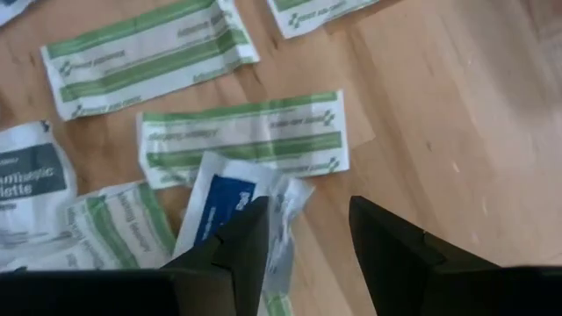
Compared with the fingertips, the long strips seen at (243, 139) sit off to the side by 0.03 m left.
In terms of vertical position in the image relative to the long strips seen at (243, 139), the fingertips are further down.
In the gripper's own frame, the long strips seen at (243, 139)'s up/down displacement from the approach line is 0.02 m up.
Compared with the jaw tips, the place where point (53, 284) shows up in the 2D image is lower.
